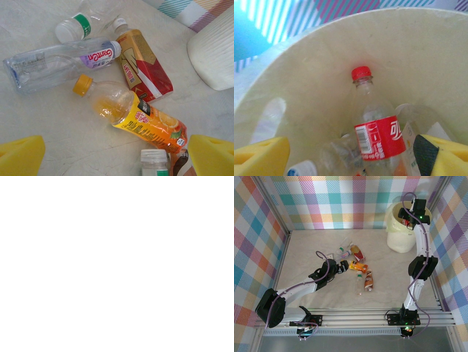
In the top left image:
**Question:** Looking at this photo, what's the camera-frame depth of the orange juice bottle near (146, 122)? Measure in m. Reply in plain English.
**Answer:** It's about 0.215 m away.

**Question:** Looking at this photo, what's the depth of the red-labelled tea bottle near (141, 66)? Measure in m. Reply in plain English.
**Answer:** It's about 0.254 m away.

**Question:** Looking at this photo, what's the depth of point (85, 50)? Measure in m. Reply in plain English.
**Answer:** It's about 0.213 m away.

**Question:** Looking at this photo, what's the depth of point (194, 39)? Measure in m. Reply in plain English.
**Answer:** It's about 0.483 m away.

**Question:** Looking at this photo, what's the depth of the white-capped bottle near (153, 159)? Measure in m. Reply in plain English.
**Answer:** It's about 0.216 m away.

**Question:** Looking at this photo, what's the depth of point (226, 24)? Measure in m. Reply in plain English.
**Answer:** It's about 0.388 m away.

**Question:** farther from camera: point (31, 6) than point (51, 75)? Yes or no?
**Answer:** yes

